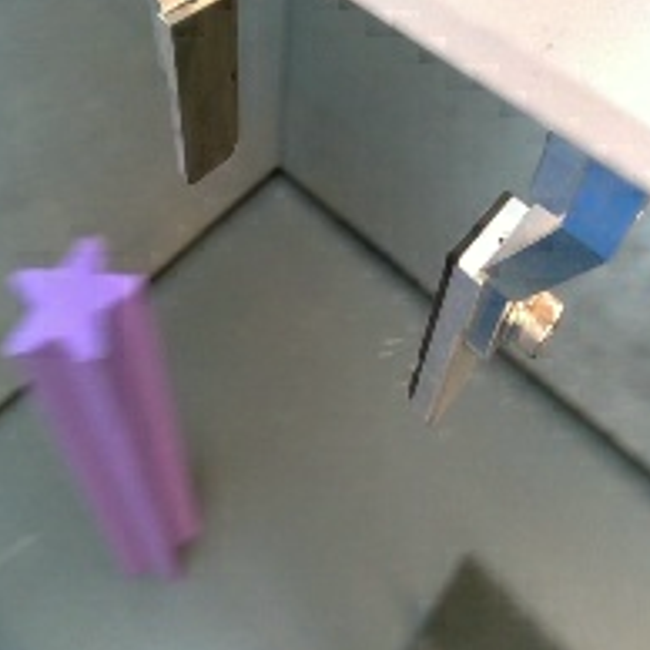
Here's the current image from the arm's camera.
Question: In this image, is pixel (155, 145) over 70 cm away from the camera?
Answer: no

Question: Could you estimate how far pixel (460, 303) is from the camera (centimetres)?
Answer: 11.2

Question: Camera distance of pixel (500, 8) (centimetres)?
Answer: 7.3

Question: distance from camera to pixel (480, 1) (centimetres)?
Answer: 7.4

Question: How far away from the viewer does pixel (561, 561) sit (centimetres)?
Answer: 29.2

Question: is pixel (353, 634) closer than 42 cm to the camera
Answer: yes

